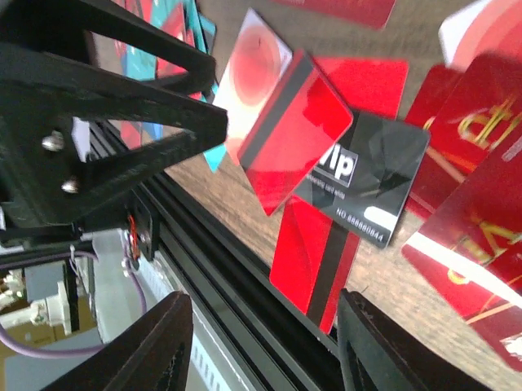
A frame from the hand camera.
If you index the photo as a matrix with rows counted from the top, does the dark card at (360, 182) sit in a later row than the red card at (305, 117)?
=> Yes.
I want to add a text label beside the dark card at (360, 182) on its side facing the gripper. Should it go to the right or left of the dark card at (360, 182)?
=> Left.
